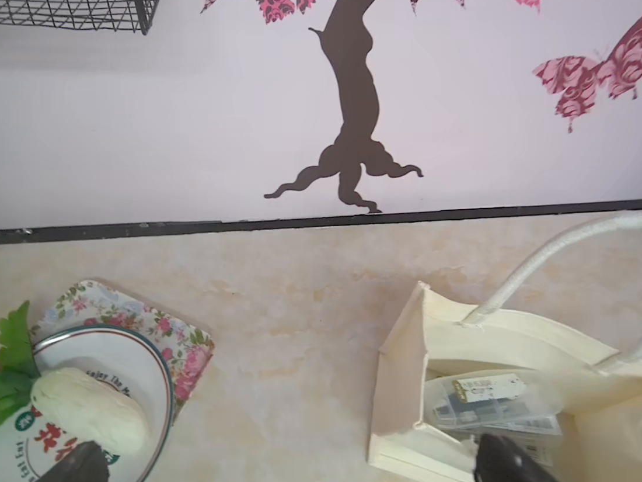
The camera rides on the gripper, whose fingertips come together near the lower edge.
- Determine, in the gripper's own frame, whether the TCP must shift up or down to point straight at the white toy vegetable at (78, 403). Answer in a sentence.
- It's down in the gripper's frame.
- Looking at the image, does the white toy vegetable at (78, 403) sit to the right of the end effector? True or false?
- false
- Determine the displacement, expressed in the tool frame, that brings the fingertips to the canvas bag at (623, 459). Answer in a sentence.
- Shift 28.6 centimetres right, 21.4 centimetres down and 15.7 centimetres forward.
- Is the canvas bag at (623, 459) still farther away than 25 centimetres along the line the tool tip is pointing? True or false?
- false
